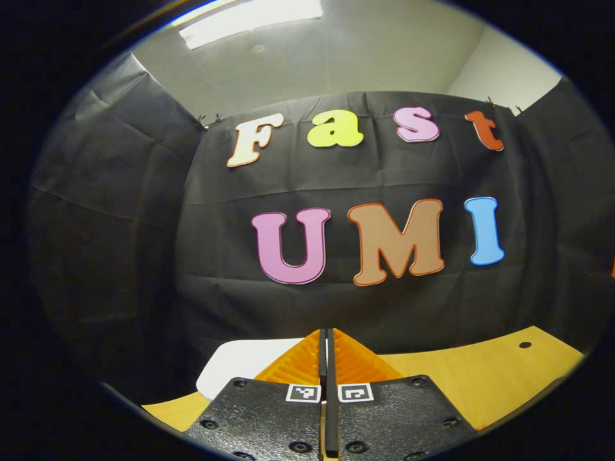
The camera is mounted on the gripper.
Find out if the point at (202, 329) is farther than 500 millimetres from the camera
Yes.
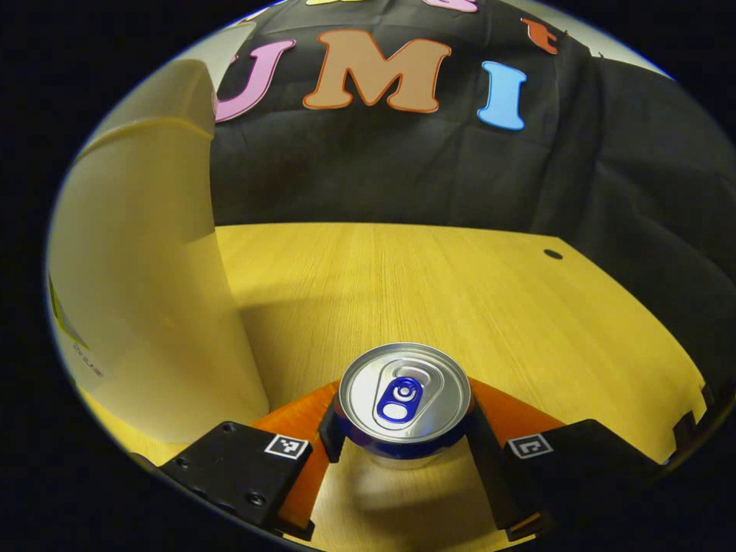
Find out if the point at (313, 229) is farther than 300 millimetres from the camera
Yes.
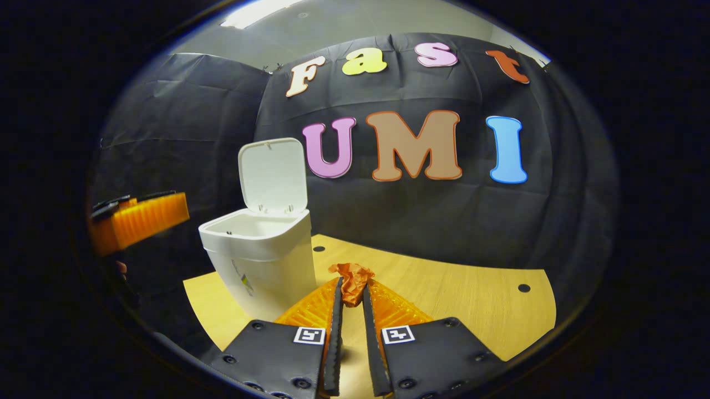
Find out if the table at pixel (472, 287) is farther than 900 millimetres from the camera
No.
